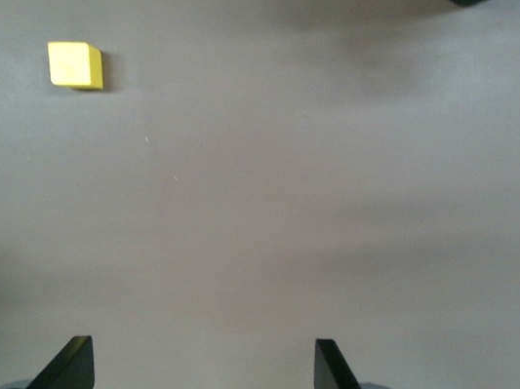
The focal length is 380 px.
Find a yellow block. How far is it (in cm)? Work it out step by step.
Location: (75, 62)
Edges: (50, 65), (101, 65)
Size in pixels = 101 - 50 = 51 px
True size ~ 6.3 cm
Distance from the camera = focal length * true size / size in pixels = 380 * 6.3 / 51 = 46.9 cm
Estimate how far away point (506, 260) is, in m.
0.578
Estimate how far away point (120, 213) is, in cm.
55.6
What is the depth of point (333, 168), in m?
0.543
